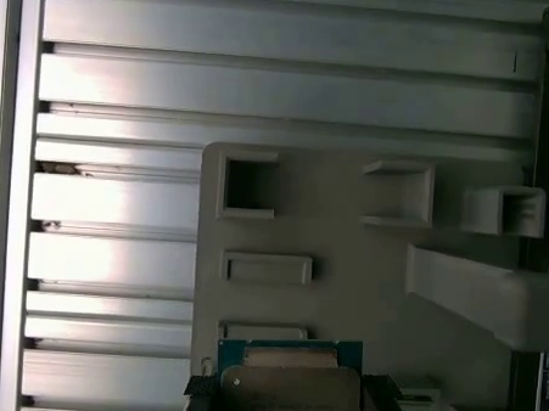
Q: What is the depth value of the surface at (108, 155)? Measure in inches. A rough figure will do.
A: 13 inches
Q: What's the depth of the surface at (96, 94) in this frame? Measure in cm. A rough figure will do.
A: 32 centimeters
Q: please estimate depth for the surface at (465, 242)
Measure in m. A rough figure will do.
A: 0.33 meters
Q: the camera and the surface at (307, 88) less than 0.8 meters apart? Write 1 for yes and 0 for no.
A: 1
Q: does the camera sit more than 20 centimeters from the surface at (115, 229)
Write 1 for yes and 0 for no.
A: 1
